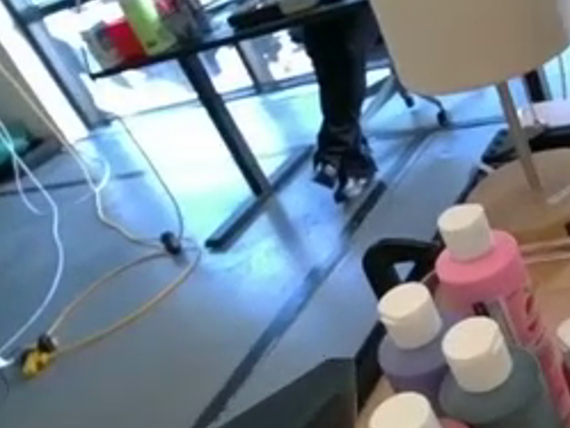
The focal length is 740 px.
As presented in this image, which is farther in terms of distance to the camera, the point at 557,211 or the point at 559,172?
the point at 559,172

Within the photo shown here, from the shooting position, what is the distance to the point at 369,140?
10.660 feet

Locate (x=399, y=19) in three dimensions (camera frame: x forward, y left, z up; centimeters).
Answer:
(56.7, -8.8, 14.7)

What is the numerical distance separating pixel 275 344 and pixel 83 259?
1.515 metres

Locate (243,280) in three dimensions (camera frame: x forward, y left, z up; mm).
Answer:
(2686, 131, -237)

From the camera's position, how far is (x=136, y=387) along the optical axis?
2416mm

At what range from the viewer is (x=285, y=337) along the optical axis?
2.271m

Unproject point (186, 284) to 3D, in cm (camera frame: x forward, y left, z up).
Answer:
(284.9, 34.3, -26.5)

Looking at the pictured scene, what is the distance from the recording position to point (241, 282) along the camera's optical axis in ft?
8.785

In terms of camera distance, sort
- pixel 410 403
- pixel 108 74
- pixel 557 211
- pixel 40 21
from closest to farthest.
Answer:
pixel 410 403 → pixel 557 211 → pixel 108 74 → pixel 40 21

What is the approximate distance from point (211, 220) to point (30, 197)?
1793 mm

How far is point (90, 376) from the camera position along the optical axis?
2600 mm

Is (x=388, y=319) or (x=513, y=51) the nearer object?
(x=388, y=319)

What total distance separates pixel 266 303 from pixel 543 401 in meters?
2.188

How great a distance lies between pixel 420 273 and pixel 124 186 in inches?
140.81

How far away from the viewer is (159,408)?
225.7cm

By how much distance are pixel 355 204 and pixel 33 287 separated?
1544mm

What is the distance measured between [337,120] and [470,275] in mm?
2425

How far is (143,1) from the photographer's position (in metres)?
2.477

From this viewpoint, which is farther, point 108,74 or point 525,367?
point 108,74

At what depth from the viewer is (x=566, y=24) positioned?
1.759 feet

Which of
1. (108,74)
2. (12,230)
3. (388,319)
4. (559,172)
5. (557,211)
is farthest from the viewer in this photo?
(12,230)

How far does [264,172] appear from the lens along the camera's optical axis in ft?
11.190
